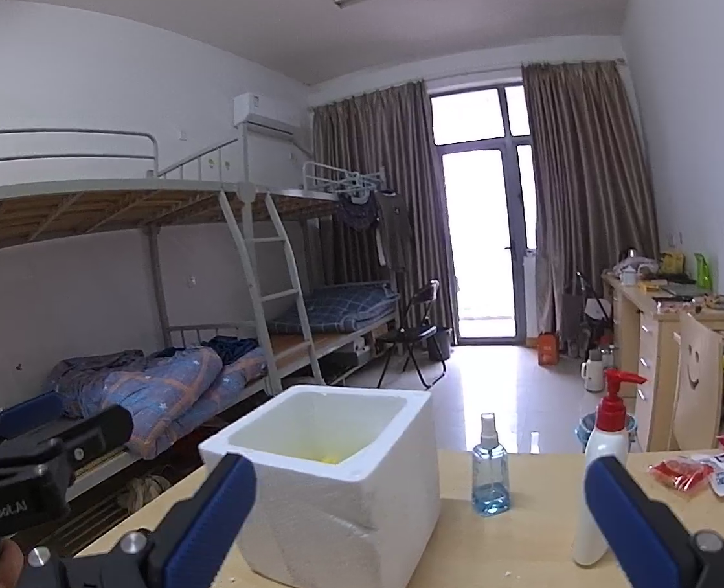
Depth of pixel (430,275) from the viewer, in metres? 3.78
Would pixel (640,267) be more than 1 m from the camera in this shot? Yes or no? Yes
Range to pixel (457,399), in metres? 2.53
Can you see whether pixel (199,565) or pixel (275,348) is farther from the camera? pixel (275,348)
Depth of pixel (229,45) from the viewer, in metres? 2.98
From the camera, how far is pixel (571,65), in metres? 2.90
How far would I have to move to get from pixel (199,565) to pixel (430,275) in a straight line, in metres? 3.78
